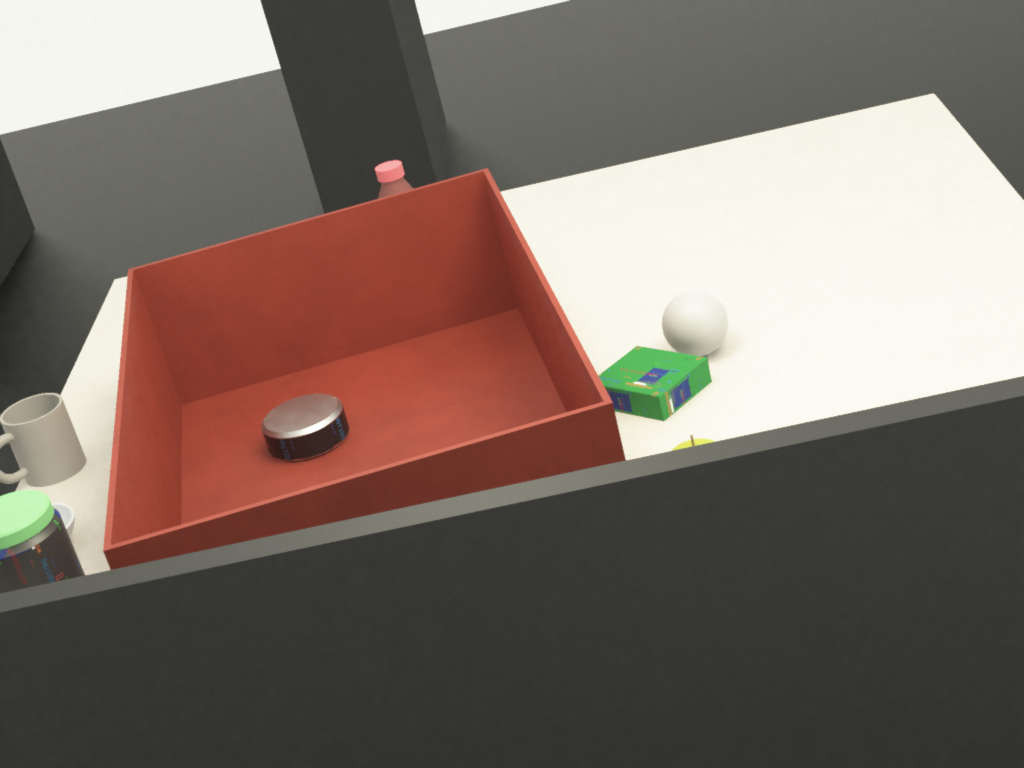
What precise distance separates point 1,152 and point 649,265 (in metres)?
3.313

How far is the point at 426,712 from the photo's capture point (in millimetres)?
949

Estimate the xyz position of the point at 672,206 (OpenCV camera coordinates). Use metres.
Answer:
(0.196, -0.217, 2.063)

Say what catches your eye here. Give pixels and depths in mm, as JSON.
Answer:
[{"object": "ball", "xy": [695, 323], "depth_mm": 1656}, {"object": "box", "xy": [654, 381], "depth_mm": 1611}]

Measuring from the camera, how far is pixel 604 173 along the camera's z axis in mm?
2218

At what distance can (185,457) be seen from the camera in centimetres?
175.5

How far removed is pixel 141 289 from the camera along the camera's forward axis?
180.8 centimetres

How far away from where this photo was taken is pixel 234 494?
1658 mm

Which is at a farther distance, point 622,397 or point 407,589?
point 622,397

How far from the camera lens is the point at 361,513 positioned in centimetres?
129.1

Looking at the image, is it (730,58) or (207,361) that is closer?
(207,361)

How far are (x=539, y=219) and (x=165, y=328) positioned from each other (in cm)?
52.6

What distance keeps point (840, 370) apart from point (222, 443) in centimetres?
63.9

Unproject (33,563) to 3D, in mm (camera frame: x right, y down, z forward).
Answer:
(-408, 153, 1438)

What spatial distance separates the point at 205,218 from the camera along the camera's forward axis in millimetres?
4663

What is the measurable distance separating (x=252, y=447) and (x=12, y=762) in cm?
79.6

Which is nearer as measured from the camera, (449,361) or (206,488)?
(206,488)

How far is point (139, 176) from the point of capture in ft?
16.916
